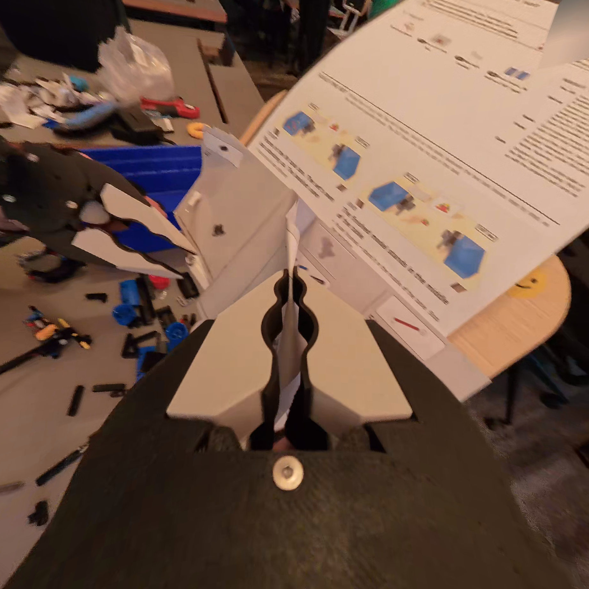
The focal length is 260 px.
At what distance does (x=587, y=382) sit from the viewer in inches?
33.50

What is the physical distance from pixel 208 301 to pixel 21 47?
1.232 m

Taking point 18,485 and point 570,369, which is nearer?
point 18,485

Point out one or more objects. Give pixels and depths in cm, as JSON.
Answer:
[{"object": "booklet page", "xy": [291, 251], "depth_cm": 15.0}, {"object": "large printed sheet", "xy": [432, 149], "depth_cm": 22.0}, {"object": "round wooden table", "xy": [514, 327], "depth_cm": 18.3}, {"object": "blue bin", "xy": [157, 175], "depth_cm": 57.8}]

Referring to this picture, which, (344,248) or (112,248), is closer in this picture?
(344,248)

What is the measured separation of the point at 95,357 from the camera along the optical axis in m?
0.382

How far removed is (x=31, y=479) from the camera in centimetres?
29.4

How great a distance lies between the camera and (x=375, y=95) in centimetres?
24.7

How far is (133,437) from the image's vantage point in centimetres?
5.8

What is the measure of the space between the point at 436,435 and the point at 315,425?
7.56 inches

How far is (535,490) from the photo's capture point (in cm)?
107.6

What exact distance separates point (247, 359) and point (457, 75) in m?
0.311

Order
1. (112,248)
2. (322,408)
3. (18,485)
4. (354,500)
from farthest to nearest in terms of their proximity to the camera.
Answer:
1. (18,485)
2. (112,248)
3. (322,408)
4. (354,500)

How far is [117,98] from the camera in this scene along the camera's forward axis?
0.706 metres

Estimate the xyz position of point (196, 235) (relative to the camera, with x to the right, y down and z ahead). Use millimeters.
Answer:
(-119, -71, 307)

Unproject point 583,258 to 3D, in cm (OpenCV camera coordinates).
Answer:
(94.2, -11.8, 85.5)

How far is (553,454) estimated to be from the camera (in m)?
1.174

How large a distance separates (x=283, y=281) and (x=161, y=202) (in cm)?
59.8
